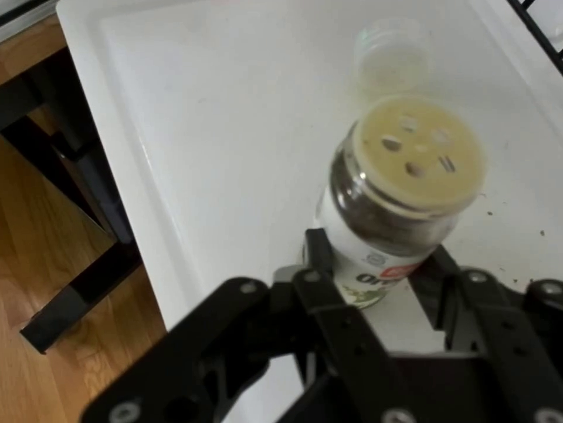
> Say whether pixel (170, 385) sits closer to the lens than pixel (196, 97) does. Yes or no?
Yes
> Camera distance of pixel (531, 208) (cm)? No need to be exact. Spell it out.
Twenty-five centimetres
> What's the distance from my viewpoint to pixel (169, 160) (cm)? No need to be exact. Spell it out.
Twenty-three centimetres
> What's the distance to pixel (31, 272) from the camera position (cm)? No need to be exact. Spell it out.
One hundred thirteen centimetres
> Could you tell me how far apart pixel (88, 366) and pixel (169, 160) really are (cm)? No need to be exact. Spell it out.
One hundred two centimetres
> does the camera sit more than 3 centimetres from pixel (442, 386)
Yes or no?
Yes
